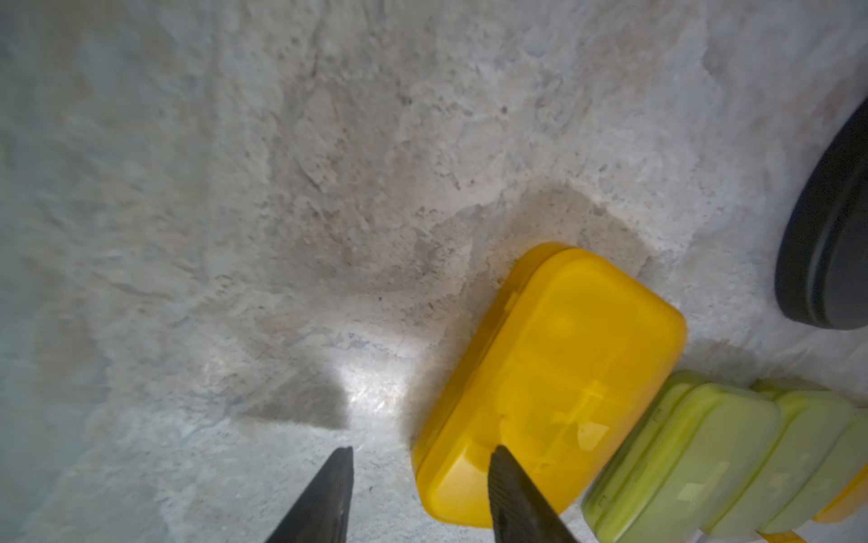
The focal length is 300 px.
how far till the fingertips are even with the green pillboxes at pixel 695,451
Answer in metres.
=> Around 0.03 metres forward.
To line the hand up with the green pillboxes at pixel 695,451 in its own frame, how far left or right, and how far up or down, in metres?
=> It's 0.12 metres to the right and 0.03 metres down.
